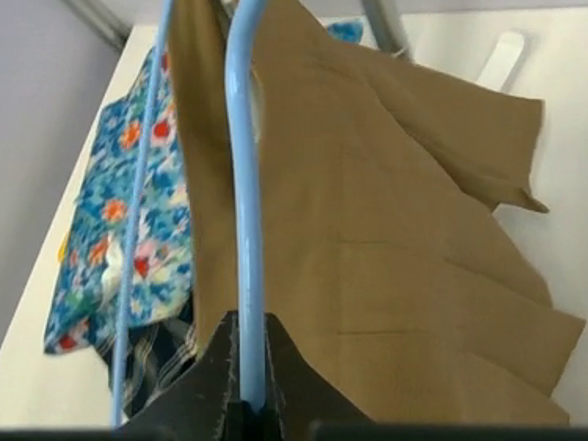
<question>Which is the more distant of the spot at [151, 40] and the spot at [166, 118]?</question>
<answer>The spot at [151, 40]</answer>
<question>How much farther from the viewer is the spot at [408, 7] than the spot at [381, 0]?</question>
<answer>366 mm</answer>
<question>So which is further, the spot at [107, 74] or the spot at [135, 146]?</question>
<answer>The spot at [107, 74]</answer>
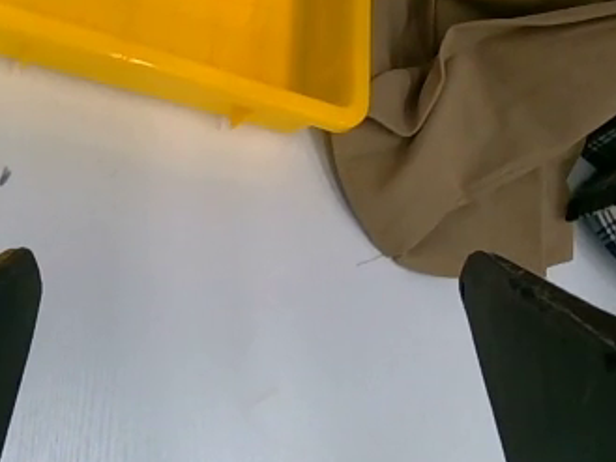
<question>Which is the more distant of the spot at [324, 156] and the spot at [42, 232]?</question>
<answer>The spot at [324, 156]</answer>
